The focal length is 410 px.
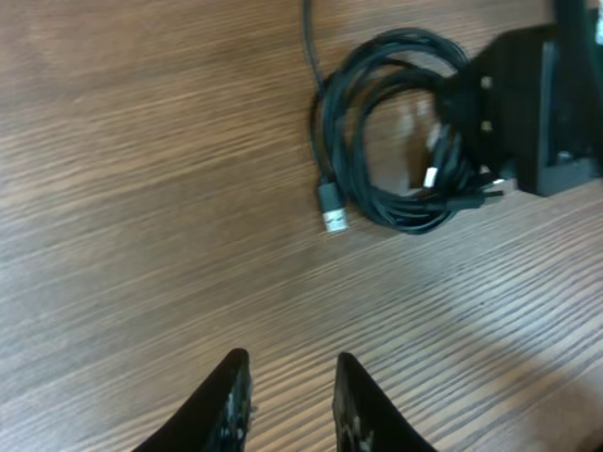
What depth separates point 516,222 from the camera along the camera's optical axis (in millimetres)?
315

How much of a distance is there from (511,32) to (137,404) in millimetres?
261

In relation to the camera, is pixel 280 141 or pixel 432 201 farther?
pixel 432 201

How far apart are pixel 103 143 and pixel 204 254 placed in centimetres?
7.8

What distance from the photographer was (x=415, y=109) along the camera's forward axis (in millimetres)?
272

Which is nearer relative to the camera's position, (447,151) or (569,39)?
(569,39)

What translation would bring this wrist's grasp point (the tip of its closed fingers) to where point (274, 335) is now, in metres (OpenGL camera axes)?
(-0.015, -0.033, -0.154)

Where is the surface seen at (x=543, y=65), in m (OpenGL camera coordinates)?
(0.093, 0.061, -0.156)

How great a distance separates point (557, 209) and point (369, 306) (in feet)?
0.606

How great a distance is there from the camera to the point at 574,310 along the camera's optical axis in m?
0.350

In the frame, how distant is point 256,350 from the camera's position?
246mm

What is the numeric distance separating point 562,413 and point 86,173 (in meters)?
0.418

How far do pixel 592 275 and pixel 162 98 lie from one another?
37.2cm

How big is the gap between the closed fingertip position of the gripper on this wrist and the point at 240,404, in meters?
0.018

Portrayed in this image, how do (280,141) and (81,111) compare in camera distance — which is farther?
(280,141)

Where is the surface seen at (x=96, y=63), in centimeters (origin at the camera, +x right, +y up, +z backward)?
(-10.3, 8.1, -20.1)

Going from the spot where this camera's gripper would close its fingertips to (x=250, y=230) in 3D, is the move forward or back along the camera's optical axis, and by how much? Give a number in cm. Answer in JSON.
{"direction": "forward", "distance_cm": 14.3}

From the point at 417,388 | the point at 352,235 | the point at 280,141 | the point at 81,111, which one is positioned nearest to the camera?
the point at 81,111

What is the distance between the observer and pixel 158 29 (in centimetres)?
21.1

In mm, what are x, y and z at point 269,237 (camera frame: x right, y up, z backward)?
(-19, -7, -243)

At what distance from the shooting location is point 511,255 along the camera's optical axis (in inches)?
12.46

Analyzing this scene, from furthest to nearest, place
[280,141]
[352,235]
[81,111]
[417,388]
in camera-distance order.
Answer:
[417,388], [352,235], [280,141], [81,111]

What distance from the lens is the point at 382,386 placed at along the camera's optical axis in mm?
283

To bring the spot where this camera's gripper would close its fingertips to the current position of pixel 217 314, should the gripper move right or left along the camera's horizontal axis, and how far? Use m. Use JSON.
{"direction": "left", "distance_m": 0.046}

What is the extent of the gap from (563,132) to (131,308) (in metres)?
0.222

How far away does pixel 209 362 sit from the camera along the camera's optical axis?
23.6cm

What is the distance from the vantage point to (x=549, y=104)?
0.161 meters
